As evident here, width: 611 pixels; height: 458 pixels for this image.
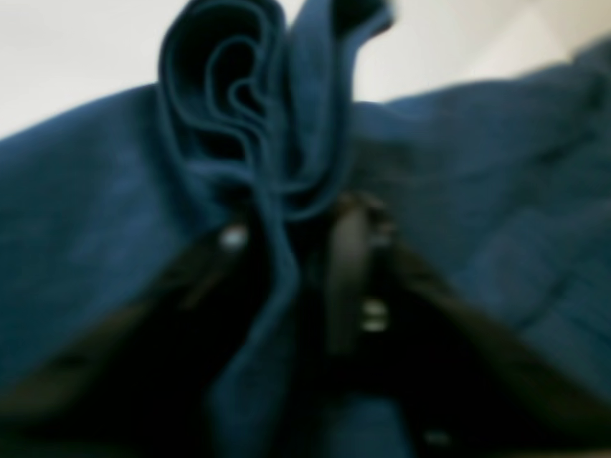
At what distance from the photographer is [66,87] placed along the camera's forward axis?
0.431 ft

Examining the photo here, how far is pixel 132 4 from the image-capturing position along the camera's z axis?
0.15 meters

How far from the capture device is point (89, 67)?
13.6cm

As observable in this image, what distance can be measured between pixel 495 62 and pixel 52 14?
0.652ft

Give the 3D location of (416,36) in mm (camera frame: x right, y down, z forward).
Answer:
(54, -93, 192)

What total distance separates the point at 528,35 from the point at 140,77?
0.20m

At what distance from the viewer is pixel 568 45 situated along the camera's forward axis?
22.0cm

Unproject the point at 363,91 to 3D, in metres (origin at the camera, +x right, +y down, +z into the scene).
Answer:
(0.026, -0.062, 0.178)

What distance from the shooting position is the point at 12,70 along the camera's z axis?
12.9 cm

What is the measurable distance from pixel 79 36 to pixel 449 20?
0.17m

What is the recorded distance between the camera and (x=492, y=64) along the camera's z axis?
201mm

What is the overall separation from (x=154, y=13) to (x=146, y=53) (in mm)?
20

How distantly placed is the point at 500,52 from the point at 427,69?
0.05 meters

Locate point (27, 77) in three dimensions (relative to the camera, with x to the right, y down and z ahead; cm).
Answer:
(-9.3, -5.1, 13.0)

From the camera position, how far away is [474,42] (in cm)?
20.2

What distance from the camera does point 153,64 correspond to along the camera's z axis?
0.473 feet

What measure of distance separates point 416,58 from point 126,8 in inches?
5.03

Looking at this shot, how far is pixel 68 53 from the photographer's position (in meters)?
0.14
